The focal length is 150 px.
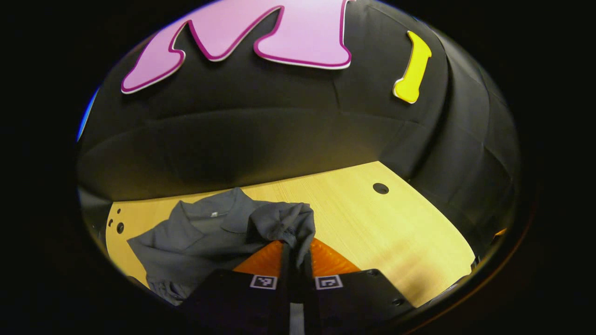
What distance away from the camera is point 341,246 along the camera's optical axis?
24.4cm

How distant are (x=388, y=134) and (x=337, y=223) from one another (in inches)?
12.74

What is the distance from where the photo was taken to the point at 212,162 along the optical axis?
9.94 inches

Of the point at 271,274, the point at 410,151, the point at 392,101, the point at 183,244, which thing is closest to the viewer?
the point at 271,274

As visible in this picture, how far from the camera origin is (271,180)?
381 millimetres

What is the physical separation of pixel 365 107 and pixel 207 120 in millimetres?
296

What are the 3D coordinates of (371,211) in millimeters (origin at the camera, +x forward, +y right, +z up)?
(323, 181, -111)

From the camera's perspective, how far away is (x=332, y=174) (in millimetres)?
439

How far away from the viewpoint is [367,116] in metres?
0.286

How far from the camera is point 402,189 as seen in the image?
15.41 inches

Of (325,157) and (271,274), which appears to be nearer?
(271,274)

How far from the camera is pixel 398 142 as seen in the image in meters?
0.437

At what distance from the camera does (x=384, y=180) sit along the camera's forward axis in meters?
0.427

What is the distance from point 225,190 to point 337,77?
378 mm

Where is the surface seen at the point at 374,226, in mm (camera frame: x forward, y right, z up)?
(282, 172, -141)

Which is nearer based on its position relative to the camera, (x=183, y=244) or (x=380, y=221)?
(x=183, y=244)

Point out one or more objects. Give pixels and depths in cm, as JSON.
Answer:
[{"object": "wooden table", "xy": [372, 232], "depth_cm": 26.8}, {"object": "bunched sleeve", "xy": [284, 221], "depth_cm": 14.0}]

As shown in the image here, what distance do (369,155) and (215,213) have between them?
18.69 inches
